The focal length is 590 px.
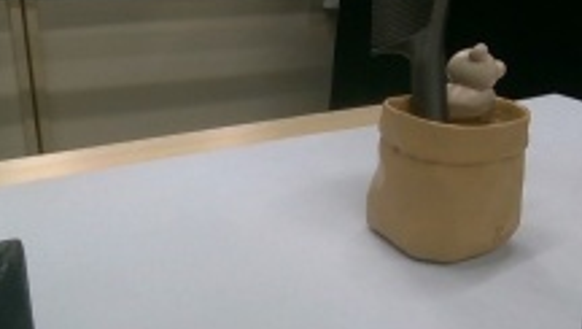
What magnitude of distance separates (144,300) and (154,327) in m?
0.02

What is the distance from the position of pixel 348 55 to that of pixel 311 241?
3.776ft

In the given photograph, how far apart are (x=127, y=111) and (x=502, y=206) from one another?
1394 millimetres

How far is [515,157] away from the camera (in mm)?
309

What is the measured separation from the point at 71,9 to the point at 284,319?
1.34 m

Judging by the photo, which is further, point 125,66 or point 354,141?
point 125,66

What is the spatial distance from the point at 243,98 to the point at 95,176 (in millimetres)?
1418

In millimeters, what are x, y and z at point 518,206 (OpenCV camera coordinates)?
(125, 24, 332)

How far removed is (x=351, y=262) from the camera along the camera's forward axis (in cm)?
31.3

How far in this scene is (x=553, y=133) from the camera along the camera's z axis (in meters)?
0.55

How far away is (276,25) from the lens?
177.5 cm

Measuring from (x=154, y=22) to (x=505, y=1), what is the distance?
0.86 metres

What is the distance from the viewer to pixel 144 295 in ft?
0.88

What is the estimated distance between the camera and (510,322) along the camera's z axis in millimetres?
275

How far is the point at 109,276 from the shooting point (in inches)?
11.07

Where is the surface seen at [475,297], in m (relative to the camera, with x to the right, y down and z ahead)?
(0.091, 0.067, 0.292)

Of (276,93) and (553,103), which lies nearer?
(553,103)

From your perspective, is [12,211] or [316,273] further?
[12,211]

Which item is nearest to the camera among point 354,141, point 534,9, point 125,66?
point 354,141

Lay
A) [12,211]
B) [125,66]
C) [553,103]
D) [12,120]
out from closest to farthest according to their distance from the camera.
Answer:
[12,211], [553,103], [12,120], [125,66]

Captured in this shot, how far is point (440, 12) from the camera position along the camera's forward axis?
13.21 inches

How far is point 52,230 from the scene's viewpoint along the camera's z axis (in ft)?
1.04

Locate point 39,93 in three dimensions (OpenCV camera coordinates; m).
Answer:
(-0.620, -0.175, 1.417)
